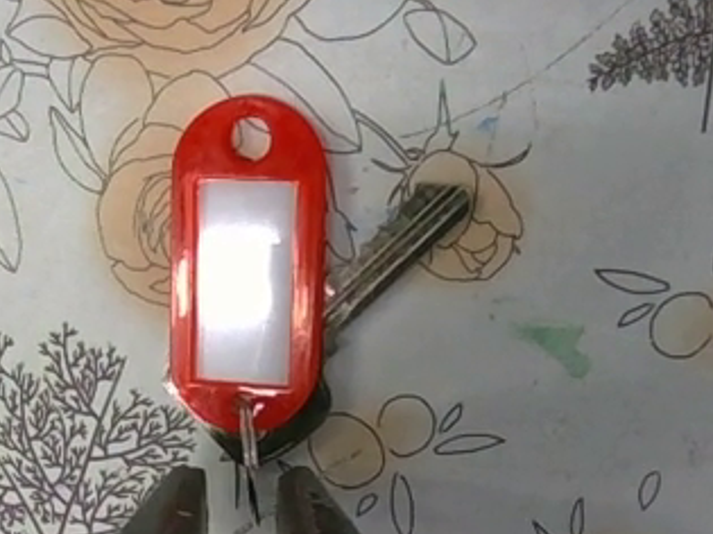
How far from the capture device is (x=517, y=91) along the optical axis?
13.9cm

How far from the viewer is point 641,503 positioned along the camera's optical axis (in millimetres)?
149

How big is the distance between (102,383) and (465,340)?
5.6cm

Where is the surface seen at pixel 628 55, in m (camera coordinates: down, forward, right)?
(-0.028, 0.138, 0.035)

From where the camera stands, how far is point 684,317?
14.4 centimetres

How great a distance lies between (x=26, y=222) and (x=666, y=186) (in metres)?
0.092

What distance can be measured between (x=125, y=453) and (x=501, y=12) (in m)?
0.086

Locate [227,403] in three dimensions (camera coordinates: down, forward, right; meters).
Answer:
(0.021, 0.145, -0.020)

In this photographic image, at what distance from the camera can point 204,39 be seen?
14.0 cm

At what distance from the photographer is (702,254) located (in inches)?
5.59

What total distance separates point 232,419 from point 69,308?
0.101 ft

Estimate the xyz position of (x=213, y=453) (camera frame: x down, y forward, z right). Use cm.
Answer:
(2.9, 15.1, -2.3)

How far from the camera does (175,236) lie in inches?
5.64

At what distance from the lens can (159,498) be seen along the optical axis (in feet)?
0.404

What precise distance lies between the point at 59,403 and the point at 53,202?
0.105ft

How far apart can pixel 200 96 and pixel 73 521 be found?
72 mm

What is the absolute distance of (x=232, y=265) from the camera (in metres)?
0.142

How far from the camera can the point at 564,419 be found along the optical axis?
0.147 metres
